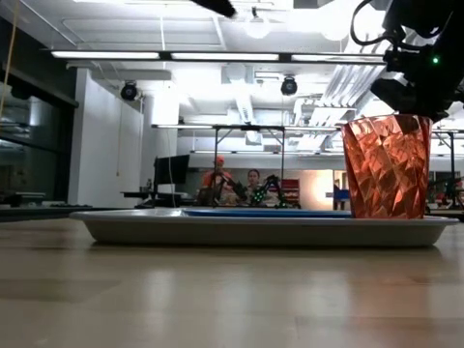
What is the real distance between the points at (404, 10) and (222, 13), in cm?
23.4
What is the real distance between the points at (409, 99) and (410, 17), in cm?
9.9
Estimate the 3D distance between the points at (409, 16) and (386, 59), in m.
0.077
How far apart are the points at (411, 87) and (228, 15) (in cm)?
26.4
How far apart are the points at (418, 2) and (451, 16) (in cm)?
5.4
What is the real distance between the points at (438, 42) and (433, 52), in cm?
1.3
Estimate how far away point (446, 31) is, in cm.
39.9
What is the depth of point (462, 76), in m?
0.413
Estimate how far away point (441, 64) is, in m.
0.408
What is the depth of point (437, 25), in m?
0.397
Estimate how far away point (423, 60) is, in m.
0.442
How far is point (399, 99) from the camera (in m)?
0.393
